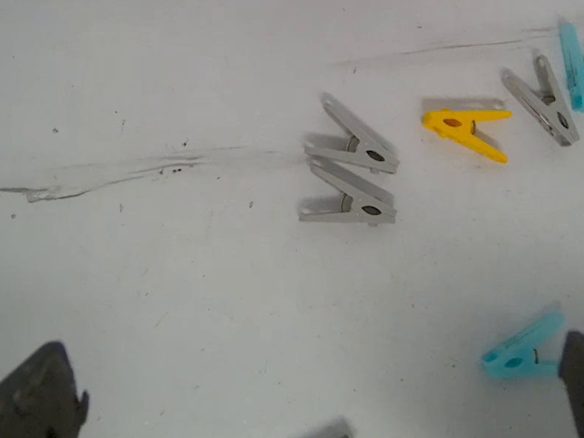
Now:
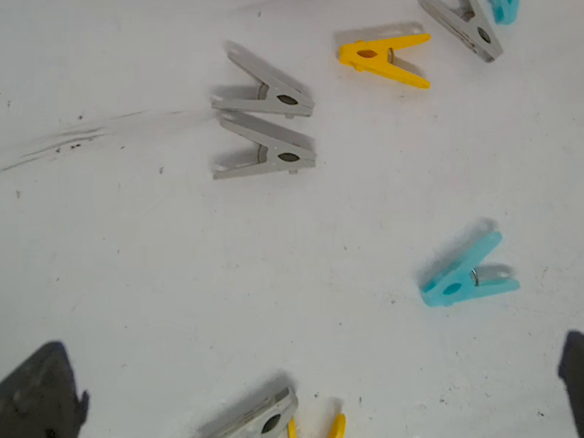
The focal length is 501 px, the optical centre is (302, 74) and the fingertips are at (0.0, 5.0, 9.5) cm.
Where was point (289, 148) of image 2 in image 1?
[372, 202]
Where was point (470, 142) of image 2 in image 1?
[540, 220]
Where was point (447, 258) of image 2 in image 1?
[509, 331]
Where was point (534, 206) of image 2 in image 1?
out of view
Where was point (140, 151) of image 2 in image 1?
[234, 184]
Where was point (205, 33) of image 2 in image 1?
[303, 82]
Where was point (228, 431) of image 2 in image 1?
out of view
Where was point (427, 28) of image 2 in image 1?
[508, 106]
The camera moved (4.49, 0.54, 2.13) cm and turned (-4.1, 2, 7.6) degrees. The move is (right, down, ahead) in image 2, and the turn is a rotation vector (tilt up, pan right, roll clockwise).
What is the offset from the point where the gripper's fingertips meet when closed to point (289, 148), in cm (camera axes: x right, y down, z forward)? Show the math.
Same point in image 1: (372, 202)
Lens distortion: small
Corrected for the turn = (372, 202) rotated by (4.1, -2, -7.6) degrees = (367, 155)
Shift in x = 367 - 289 = 78 px
Pixels from centre = 367 - 302 = 65 px
Depth = (focal length × move right - pixels from centre × move ahead) / shift = (501 × 4.49 - 65 × 2.13) / 78 = (2249.49 - 138.45) / 78 = 2111.04 / 78 = 27.1 cm
Right of the camera ≈ -0.7 cm
Down from the camera ≈ 3.8 cm
From the fingertips = (right, down, depth) - fingertips = (-0.7, 3.8, 27.1) - (0.0, 5.0, 9.5) = (-0.7, -1.2, 17.6) cm
Between the fingers? no
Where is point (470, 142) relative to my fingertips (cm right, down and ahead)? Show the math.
Same point in image 1: (540, 220)
Lens distortion: small
Corrected for the turn = (540, 220) rotated by (4.1, -2, -7.6) degrees = (530, 150)
Shift in x = 530 - 470 = 60 px
Pixels from centre = 530 - 302 = 228 px
Depth = (focal length × move right - pixels from centre × move ahead) / shift = (501 × 4.49 - 228 × 2.13) / 60 = (2249.49 - 485.64) / 60 = 1763.85 / 60 = 29.4 cm
Right of the camera ≈ 9.8 cm
Down from the camera ≈ 3.7 cm
From the fingertips = (right, down, depth) - fingertips = (9.8, 3.7, 29.4) - (0.0, 5.0, 9.5) = (9.8, -1.3, 19.9) cm
Between the fingers? no
